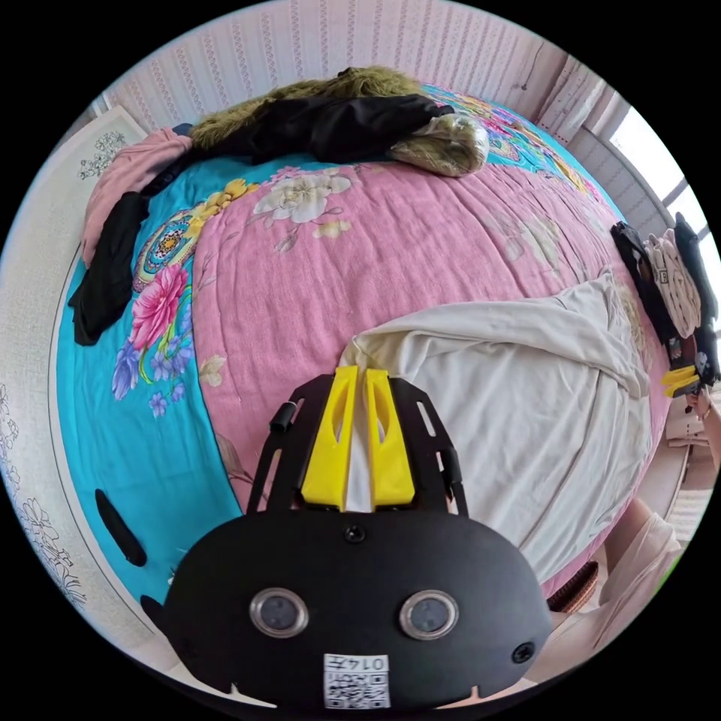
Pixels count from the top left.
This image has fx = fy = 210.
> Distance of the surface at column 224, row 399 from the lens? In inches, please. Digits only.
8.0
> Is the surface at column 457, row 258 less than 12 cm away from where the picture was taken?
Nope.
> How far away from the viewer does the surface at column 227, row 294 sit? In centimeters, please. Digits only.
22.0
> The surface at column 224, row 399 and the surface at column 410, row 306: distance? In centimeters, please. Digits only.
22.9
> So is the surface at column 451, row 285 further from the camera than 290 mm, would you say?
Nope.
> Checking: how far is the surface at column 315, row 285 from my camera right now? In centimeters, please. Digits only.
22.3
